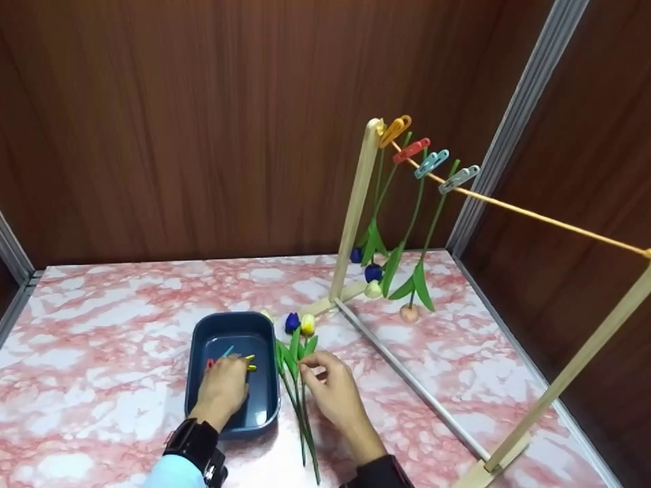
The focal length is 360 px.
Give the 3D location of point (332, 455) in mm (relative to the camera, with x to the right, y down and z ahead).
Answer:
(11, 363, 615)

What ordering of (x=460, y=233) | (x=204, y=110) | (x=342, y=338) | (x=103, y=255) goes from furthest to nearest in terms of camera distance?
1. (x=460, y=233)
2. (x=103, y=255)
3. (x=342, y=338)
4. (x=204, y=110)

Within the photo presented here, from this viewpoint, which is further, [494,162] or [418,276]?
[494,162]

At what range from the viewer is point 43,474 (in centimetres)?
52.0

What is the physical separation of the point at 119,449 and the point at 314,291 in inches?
20.28

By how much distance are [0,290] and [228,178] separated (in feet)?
2.064

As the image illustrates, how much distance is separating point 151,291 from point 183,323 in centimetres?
13.6

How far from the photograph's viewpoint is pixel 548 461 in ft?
2.194

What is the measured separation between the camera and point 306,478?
0.579m

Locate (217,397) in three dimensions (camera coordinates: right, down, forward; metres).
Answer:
(-0.165, 0.234, 0.527)

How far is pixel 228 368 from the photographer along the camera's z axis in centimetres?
58.6

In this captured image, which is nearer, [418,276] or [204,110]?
[418,276]

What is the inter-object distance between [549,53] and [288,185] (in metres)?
0.598

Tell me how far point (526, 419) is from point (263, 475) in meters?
0.403

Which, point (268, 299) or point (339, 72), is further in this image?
point (268, 299)

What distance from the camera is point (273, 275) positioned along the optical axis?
3.031 feet

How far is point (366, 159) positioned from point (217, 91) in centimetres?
33.8

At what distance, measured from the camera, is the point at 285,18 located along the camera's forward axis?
0.632m

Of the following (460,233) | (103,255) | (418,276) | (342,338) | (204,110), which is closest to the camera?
(418,276)

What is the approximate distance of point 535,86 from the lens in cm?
82.7

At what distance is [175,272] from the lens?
89.1 cm

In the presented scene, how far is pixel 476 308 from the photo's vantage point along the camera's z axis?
930 millimetres

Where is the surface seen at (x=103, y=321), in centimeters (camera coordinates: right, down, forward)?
(-50.0, 17.5, 75.2)
